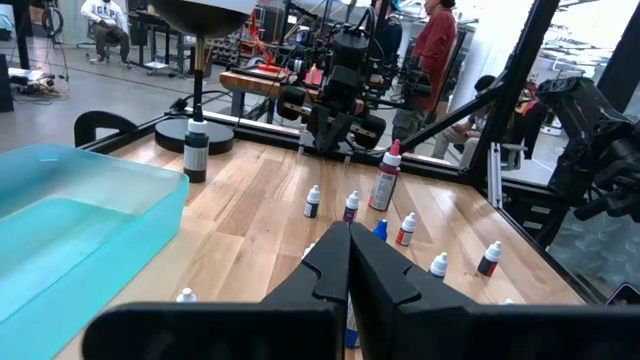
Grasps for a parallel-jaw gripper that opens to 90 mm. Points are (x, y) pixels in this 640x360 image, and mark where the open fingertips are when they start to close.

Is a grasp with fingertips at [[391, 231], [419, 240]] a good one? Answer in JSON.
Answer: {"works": true}

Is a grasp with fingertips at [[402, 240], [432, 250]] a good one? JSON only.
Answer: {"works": false, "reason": "slips"}

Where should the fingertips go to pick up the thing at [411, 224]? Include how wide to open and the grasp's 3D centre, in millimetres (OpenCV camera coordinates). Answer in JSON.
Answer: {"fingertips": [[391, 230], [419, 241]], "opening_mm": 37, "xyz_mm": [107, 69, 418]}

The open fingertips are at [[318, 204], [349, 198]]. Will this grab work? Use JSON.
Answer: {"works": false, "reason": "finger_hits_object"}

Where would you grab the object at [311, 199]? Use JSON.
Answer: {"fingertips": [[299, 204], [325, 209]]}

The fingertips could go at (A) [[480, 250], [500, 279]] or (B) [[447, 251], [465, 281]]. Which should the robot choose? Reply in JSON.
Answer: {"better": "A", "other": "misses"}

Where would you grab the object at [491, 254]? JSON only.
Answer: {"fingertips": [[473, 256], [503, 272]]}

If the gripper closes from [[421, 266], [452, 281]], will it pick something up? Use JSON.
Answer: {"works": true}

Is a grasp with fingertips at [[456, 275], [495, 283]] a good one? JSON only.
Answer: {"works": false, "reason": "misses"}

